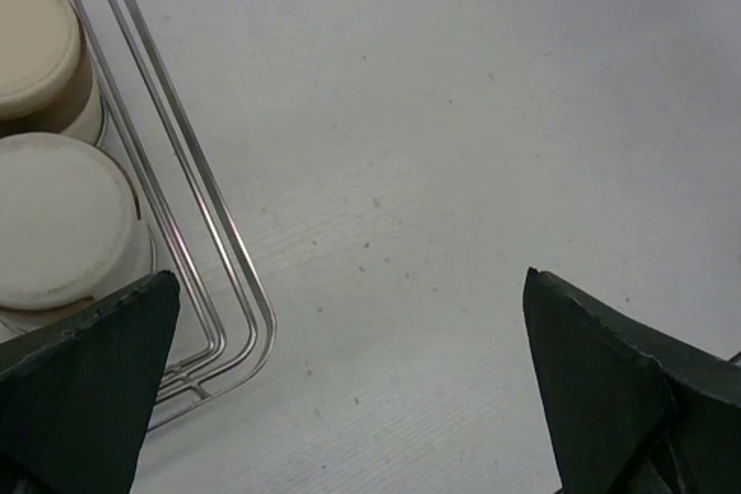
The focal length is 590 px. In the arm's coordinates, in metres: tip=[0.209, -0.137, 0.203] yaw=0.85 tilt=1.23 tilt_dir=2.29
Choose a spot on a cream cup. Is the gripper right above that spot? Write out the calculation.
Cream cup: pixel (40, 225)
Spot straight below the gripper: (237, 380)
Offset right in the picture ≈ -0.088 m
Offset up in the picture ≈ 0.041 m
Picture right, in the arm's axes = (cos(yaw), sin(yaw)) = (cos(0.85), sin(0.85)) = (0.660, 0.751)
Picture up, in the arm's axes = (-sin(yaw), cos(yaw)) = (-0.751, 0.660)
Move = offset right × picture right + offset up × picture up = -0.088 × (0.660, 0.751) + 0.041 × (-0.751, 0.660) = (-0.089, -0.039) m
Target = tip + move = (0.209, -0.137) + (-0.089, -0.039) = (0.120, -0.176) m
Distance to move = √((-0.089)² + (-0.039)²) = 0.097 m
Lined up (within 0.02 m)? 0.097 ≥ 0.02, so no
